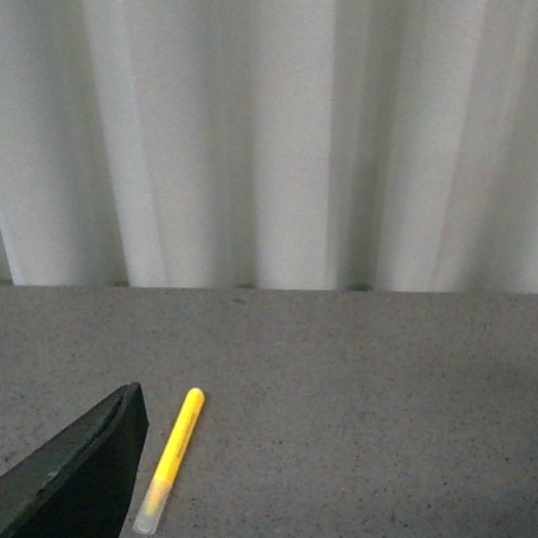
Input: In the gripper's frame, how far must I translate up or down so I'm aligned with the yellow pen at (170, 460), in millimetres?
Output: 246mm down.
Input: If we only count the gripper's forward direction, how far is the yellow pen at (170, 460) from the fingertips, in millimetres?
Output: About 217mm.
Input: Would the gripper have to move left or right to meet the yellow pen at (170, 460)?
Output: Left.
